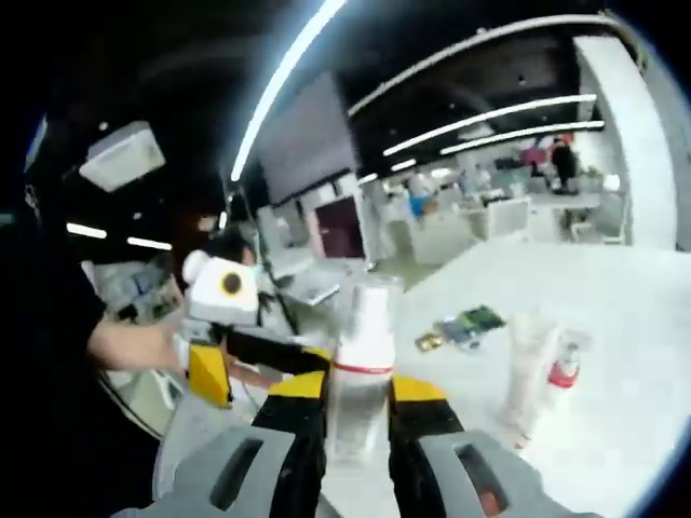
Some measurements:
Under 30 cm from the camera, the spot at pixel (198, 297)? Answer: Yep.
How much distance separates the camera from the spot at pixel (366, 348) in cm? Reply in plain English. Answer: Around 9.3 cm.
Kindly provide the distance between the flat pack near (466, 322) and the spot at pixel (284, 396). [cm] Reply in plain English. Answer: The distance is about 52.7 cm.
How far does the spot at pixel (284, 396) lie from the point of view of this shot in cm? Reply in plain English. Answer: Depth: 8.0 cm.
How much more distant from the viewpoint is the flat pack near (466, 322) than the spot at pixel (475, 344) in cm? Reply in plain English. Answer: 8.8 cm farther.
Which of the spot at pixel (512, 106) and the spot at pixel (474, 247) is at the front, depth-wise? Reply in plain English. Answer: The spot at pixel (474, 247) is closer.
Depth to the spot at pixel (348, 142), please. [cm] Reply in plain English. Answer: Roughly 52.3 cm.
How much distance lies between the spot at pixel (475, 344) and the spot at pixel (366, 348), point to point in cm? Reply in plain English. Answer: 42.7 cm or so.
